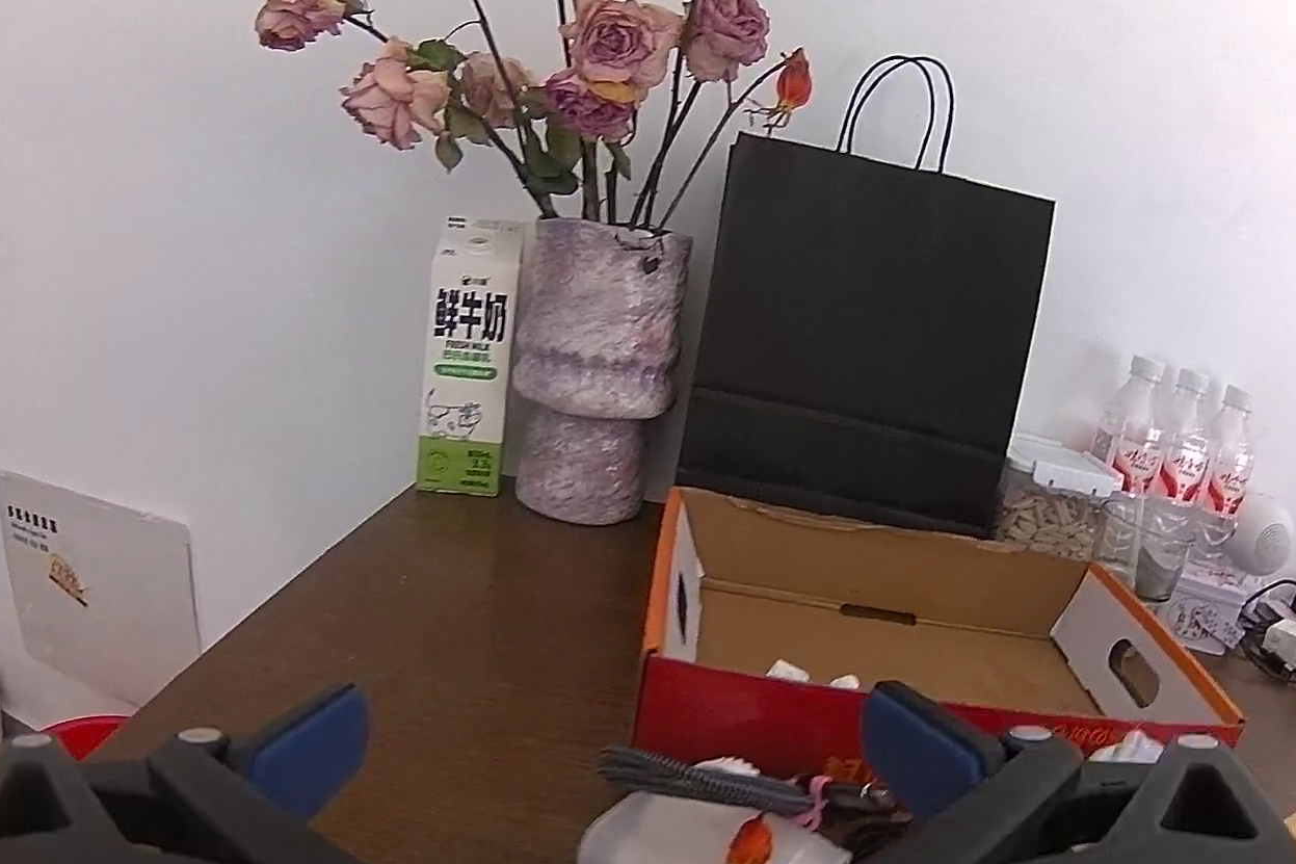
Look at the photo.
Where should a text box go to avoid covering the cardboard box located at (1006, 633), right or left?
Left.
If the camera rolled a half turn around its lens axis, which side of the image would the cardboard box located at (1006, 633) be on, right or left?
Left.
